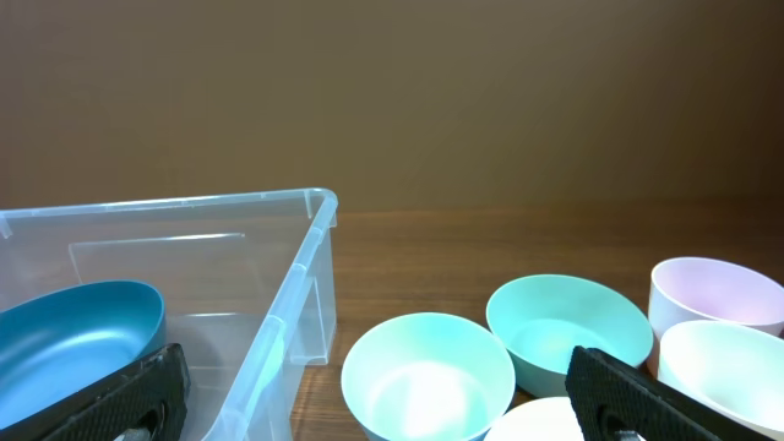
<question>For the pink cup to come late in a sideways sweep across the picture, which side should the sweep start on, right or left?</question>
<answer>left</answer>
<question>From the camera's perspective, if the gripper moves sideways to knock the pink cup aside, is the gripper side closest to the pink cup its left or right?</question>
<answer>right</answer>
